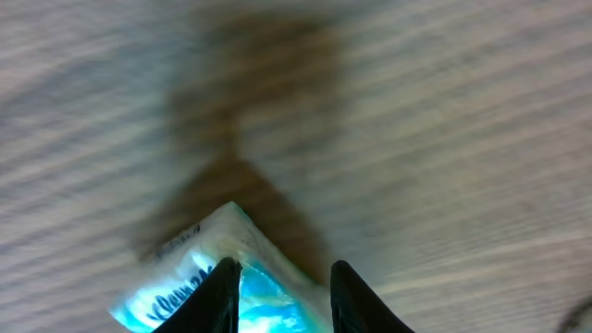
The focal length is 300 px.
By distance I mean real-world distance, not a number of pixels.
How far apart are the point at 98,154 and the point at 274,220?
0.221 feet

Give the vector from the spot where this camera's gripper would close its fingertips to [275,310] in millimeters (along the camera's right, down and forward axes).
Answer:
(-6, 18, 14)

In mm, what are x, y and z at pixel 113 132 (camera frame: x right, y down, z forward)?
(-61, -11, 100)

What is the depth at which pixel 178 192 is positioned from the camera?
112 millimetres

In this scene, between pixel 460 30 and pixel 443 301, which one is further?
pixel 443 301

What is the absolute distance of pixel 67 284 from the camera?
0.123m

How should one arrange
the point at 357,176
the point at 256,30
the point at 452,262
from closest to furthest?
the point at 256,30
the point at 357,176
the point at 452,262

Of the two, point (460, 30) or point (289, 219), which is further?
point (289, 219)

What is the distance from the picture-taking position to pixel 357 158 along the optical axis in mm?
114

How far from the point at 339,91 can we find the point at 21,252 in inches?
5.31

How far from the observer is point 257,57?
0.096 metres

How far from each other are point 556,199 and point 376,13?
0.117m

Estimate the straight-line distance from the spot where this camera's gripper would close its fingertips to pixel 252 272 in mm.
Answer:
16

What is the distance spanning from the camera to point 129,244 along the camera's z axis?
0.388ft

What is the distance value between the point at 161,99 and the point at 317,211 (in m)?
0.071

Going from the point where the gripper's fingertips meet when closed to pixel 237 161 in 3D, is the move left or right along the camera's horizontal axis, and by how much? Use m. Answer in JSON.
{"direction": "left", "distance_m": 0.020}

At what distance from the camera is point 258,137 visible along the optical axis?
0.349ft

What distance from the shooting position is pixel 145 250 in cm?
12.0

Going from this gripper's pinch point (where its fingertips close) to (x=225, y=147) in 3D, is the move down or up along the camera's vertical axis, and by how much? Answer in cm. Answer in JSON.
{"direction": "up", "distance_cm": 4.1}

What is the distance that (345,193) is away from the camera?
0.392 ft

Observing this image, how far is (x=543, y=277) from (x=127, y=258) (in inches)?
7.85

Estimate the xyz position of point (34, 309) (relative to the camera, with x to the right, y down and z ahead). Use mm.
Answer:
(-110, 61, 126)

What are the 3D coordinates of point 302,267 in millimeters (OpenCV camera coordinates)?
(4, 45, 132)

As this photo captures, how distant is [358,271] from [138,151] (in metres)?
0.105

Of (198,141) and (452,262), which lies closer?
(198,141)

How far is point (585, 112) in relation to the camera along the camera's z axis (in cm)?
11.6

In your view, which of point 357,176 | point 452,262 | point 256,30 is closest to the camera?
point 256,30
